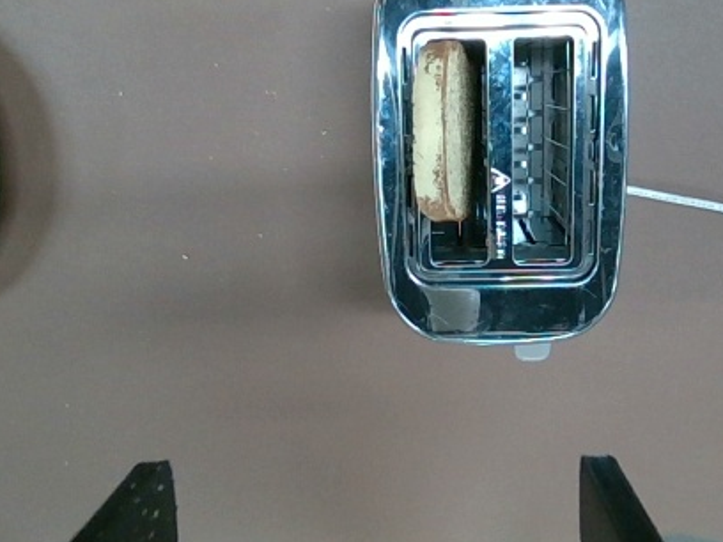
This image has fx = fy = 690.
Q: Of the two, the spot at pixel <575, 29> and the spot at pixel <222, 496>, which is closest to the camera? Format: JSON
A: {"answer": "spot at pixel <575, 29>"}
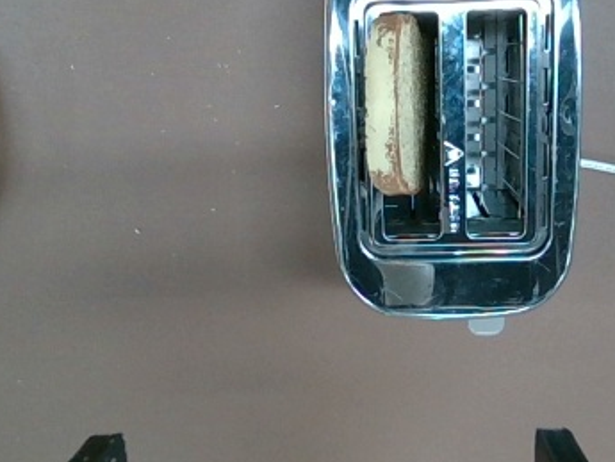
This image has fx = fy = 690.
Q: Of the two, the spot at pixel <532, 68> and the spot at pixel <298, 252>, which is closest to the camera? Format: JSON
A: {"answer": "spot at pixel <532, 68>"}
